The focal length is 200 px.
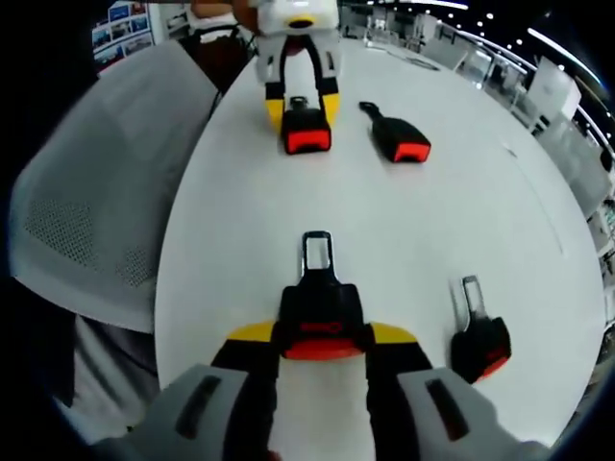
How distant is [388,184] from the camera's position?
18.8cm

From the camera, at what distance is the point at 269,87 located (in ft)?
0.590

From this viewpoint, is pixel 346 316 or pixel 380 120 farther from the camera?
pixel 380 120

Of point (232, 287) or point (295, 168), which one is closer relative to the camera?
point (232, 287)

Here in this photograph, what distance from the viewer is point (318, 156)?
20.7 centimetres

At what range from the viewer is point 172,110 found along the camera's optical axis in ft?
0.697

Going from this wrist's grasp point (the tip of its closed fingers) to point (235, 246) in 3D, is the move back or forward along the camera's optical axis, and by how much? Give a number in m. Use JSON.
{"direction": "forward", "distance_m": 0.031}

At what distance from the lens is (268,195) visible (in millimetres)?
181

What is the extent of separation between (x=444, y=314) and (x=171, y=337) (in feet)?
0.714

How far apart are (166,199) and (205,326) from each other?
17.3cm

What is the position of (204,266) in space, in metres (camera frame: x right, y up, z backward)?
(-0.090, -0.026, -0.147)

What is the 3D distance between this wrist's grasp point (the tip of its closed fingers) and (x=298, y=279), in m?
0.038

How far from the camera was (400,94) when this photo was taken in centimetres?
32.3

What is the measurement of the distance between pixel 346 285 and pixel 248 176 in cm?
14.4

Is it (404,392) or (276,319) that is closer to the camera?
(404,392)

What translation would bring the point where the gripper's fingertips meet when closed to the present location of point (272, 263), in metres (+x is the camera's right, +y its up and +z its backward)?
(-0.036, 0.040, -0.024)

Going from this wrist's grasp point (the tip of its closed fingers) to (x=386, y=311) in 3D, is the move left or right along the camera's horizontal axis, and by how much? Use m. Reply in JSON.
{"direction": "right", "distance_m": 0.048}

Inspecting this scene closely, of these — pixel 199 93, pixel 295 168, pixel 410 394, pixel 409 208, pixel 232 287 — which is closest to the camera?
pixel 410 394

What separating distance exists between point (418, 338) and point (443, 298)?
40 millimetres

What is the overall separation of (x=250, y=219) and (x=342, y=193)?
85mm

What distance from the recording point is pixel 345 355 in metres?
0.105

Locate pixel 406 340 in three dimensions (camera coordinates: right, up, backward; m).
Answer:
(0.044, -0.050, -0.079)

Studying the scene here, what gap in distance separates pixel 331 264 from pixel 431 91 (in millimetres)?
550

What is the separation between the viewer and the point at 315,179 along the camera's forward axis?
0.190m

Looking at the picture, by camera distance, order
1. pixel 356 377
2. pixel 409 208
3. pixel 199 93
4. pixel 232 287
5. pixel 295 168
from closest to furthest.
1. pixel 356 377
2. pixel 232 287
3. pixel 409 208
4. pixel 295 168
5. pixel 199 93

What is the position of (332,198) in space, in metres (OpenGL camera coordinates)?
(0.016, 0.032, -0.179)

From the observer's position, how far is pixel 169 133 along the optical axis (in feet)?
0.702
